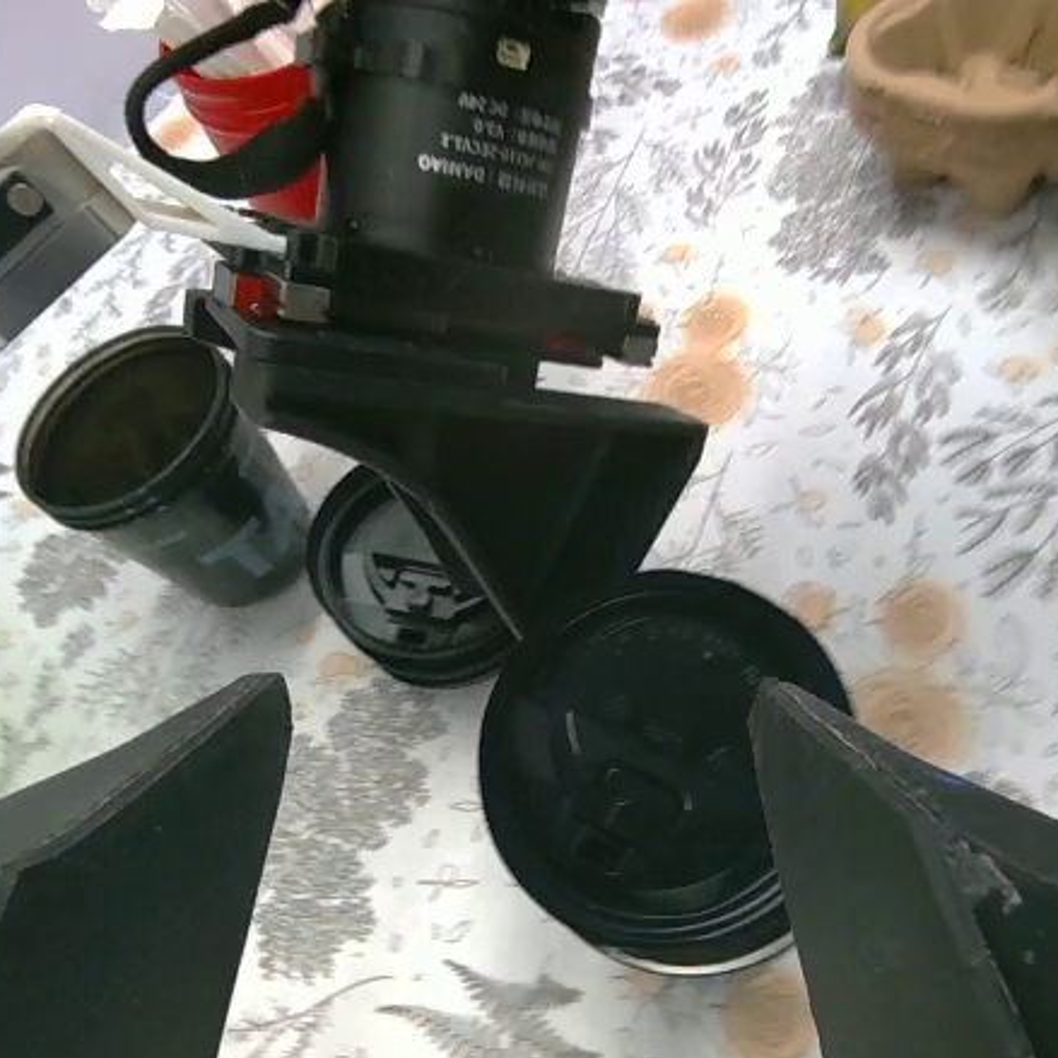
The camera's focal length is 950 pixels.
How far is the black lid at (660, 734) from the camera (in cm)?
22.3
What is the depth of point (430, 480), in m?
0.20
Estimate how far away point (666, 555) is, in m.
0.38
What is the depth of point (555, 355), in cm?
21.1
